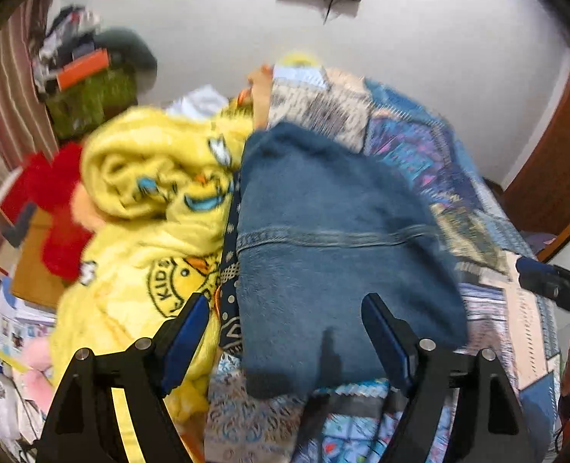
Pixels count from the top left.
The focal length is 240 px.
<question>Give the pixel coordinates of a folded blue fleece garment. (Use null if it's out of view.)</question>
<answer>x=334, y=256</answer>
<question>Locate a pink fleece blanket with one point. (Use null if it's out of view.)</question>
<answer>null</answer>
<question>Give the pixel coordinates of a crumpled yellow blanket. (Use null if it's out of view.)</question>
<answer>x=158, y=203</answer>
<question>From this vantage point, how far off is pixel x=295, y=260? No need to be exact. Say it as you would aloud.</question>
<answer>Seven inches.</answer>
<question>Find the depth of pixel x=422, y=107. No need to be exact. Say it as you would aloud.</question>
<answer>Twenty-three inches.</answer>
